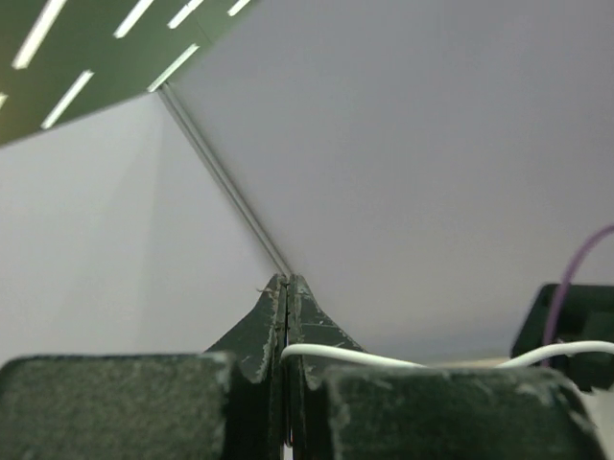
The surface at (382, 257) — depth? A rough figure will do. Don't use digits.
one hundred four centimetres
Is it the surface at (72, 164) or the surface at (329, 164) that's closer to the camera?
the surface at (72, 164)
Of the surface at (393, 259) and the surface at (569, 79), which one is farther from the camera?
the surface at (393, 259)
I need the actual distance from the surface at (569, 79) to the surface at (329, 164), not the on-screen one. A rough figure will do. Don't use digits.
forty-eight centimetres
